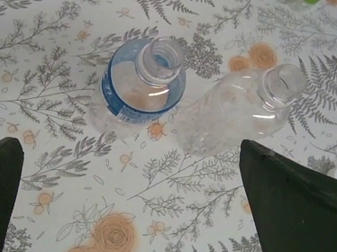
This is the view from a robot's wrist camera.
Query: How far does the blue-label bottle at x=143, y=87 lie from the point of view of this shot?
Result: 26.2 cm
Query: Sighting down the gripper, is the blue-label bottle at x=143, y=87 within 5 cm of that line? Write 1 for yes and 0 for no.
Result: 0
